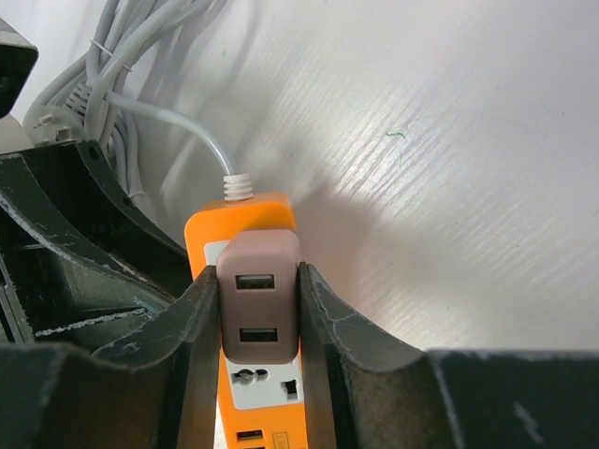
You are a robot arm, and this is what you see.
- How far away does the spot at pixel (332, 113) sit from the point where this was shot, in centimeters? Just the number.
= 21.6
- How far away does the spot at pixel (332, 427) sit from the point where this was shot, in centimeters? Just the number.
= 6.7
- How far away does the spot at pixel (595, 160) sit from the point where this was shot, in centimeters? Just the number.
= 16.5
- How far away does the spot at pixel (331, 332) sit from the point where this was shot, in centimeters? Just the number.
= 8.5
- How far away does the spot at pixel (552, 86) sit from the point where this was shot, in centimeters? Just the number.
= 17.0
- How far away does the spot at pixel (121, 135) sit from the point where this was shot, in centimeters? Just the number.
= 28.0
